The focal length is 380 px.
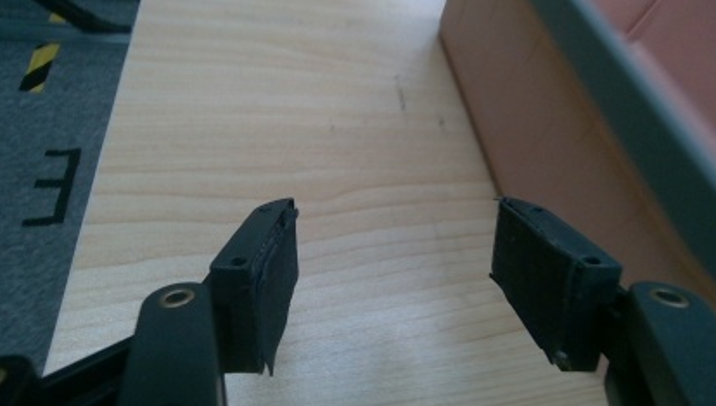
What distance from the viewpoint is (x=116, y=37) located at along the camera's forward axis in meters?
1.116

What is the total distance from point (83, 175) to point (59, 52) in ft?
1.477

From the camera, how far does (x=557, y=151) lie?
14.7 centimetres

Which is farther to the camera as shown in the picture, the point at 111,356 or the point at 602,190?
the point at 602,190

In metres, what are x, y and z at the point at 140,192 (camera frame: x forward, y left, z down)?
(0.159, 0.093, -0.004)

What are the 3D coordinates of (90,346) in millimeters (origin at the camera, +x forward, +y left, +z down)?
(125, 90, 48)

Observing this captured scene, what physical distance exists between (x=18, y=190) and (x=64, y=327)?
95.5 cm

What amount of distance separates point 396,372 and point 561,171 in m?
0.098

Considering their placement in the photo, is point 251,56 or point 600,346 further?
point 251,56

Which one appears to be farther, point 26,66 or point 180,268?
point 26,66

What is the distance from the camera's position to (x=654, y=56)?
0.283 meters

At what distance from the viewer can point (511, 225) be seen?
0.093 meters

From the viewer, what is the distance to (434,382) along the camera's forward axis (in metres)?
0.138

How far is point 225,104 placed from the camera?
194 millimetres

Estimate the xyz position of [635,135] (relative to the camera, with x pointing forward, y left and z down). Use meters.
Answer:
(0.106, -0.079, -0.019)

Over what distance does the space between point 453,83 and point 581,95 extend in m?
0.112

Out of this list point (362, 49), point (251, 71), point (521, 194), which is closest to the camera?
point (521, 194)

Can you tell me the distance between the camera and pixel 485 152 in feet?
0.667

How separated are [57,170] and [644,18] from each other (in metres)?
1.084

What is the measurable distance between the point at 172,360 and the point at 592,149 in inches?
5.51

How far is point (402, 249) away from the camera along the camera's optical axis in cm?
16.5

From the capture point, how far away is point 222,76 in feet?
0.672

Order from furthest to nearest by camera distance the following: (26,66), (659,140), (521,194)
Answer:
(26,66), (521,194), (659,140)
